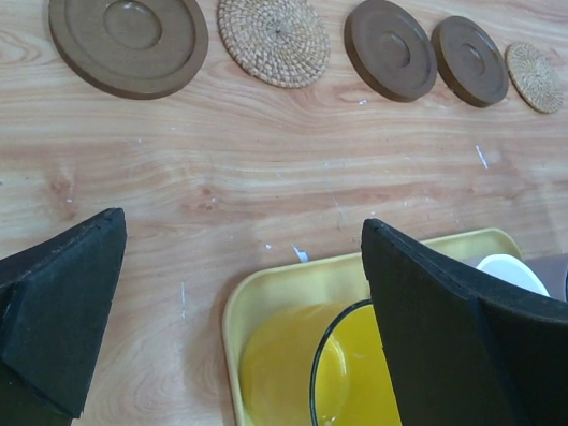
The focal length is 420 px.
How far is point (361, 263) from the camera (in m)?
0.322
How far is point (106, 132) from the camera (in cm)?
27.0
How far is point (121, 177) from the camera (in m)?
0.266
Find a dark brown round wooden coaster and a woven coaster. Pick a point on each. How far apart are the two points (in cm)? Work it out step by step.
Dark brown round wooden coaster: pixel (471, 67), depth ≈ 45.8 cm
Woven coaster: pixel (274, 34), depth ≈ 35.1 cm
Gap in the image plane ≈ 22.6 cm
Depth gap = 45.8 - 35.1 = 10.7 cm
Straight-line distance = √(gap in the image plane² + depth gap²) = √(22.6² + 10.7²) = 25.0 cm
